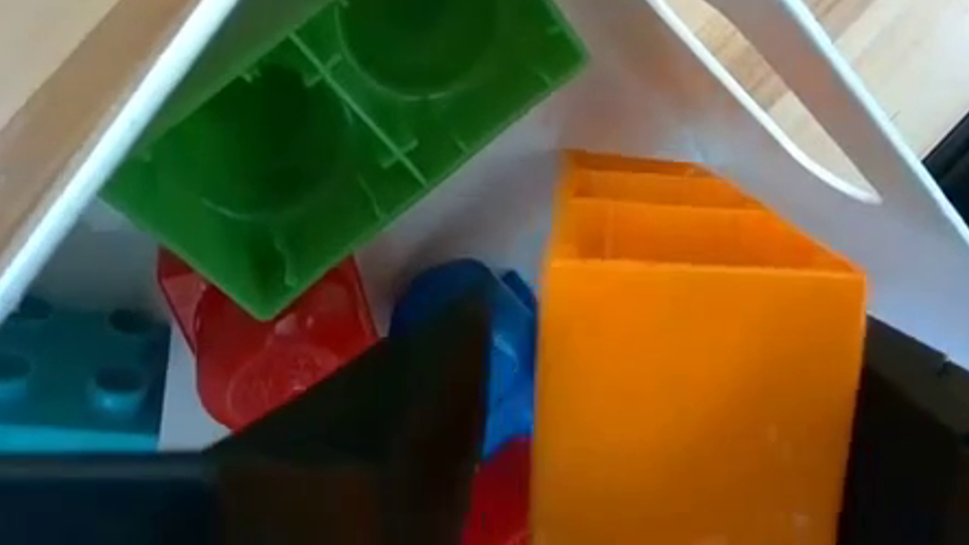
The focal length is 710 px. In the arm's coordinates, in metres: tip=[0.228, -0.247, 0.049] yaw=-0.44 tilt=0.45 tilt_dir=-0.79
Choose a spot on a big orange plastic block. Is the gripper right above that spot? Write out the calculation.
Big orange plastic block: pixel (705, 309)
Going straight down, the gripper lands at: (501, 156)
Offset right in the picture ≈ -0.008 m (measured parallel to the ground, though from here the point appears right of the landing spot)
Offset up in the picture ≈ 0.024 m (measured parallel to the ground, though from here the point appears below the landing spot)
Picture right, in the arm's axes = (cos(yaw), sin(yaw)) = (cos(-0.44), sin(-0.44)) = (0.905, -0.426)
Picture up, in the arm's axes = (-sin(yaw), cos(yaw)) = (0.426, 0.905)
Move = offset right · picture right + offset up · picture up = -0.008 · (0.905, -0.426) + 0.024 · (0.426, 0.905) = (0.003, 0.025) m
New position = tip + move = (0.228, -0.247) + (0.003, 0.025) = (0.231, -0.222) m
Length of the move = √(0.003² + 0.025²) = 0.025 m
Lined up (within 0.02 m)? 0.025 ≥ 0.02, so no
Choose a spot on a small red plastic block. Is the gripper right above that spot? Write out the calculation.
Small red plastic block: pixel (261, 357)
Going straight down, the gripper lands at: (501, 156)
Offset right in the picture ≈ -0.053 m
Offset up in the picture ≈ -0.008 m
Picture right, in the arm's axes = (cos(yaw), sin(yaw)) = (cos(-0.44), sin(-0.44)) = (0.905, -0.426)
Picture up, in the arm's axes = (-sin(yaw), cos(yaw)) = (0.426, 0.905)
Move = offset right · picture right + offset up · picture up = -0.053 · (0.905, -0.426) + (-0.008) · (0.426, 0.905) = (-0.051, 0.015) m
New position = tip + move = (0.228, -0.247) + (-0.051, 0.015) = (0.177, -0.232) m
Length of the move = √((-0.051)² + 0.015²) = 0.053 m
Lined up (within 0.02 m)? 0.053 ≥ 0.02, so no
